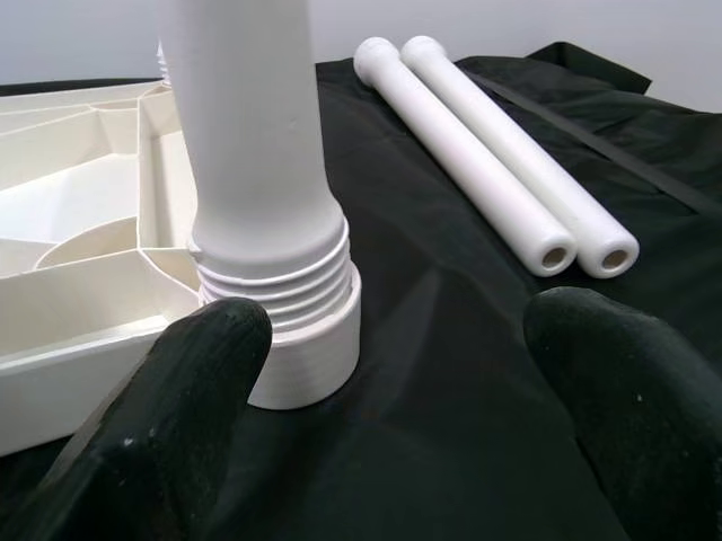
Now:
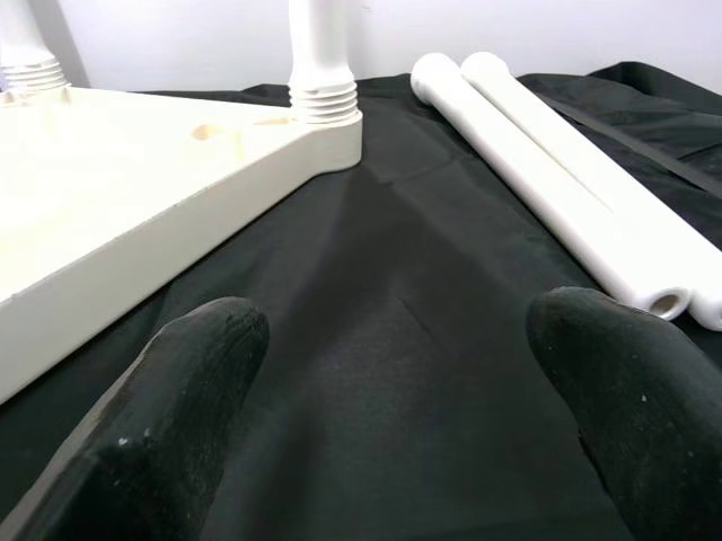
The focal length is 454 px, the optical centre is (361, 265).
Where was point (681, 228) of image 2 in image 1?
[576, 191]
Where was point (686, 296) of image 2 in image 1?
[573, 249]
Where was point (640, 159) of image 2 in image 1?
[559, 133]
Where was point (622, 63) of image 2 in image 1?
[555, 44]
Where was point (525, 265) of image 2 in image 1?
[442, 230]
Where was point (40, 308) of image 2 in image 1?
out of view
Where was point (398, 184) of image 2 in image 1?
[334, 162]
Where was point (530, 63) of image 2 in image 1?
[471, 46]
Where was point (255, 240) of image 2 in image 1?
hidden
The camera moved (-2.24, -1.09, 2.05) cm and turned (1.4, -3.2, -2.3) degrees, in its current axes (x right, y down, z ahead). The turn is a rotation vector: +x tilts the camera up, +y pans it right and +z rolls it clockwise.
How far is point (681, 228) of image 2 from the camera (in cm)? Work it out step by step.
Match in image 1: (576, 191)
Lens distortion: small
With the camera's turn undone = (576, 191) rotated by (-1.4, 3.2, 2.3) degrees = (610, 210)
Disparity in x = 610 - 681 = -71 px
Pixels from centre = 610 - 361 = 249 px
Depth = (focal length · move right - pixels from centre · move ahead) / disparity = (454 · (-2.24) - 249 · 2.05) / (-71) = (-1016.96 - 510.45) / (-71) = -1527.41 / (-71) = 21.5 cm
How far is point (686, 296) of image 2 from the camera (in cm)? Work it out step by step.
Match in image 1: (573, 249)
Lens distortion: small
With the camera's turn undone = (573, 249) rotated by (-1.4, 3.2, 2.3) degrees = (605, 269)
Disparity in x = 605 - 686 = -81 px
Pixels from centre = 605 - 361 = 244 px
Depth = (focal length · move right - pixels from centre · move ahead) / disparity = (454 · (-2.24) - 244 · 2.05) / (-81) = (-1016.96 - 500.2) / (-81) = -1517.16 / (-81) = 18.7 cm
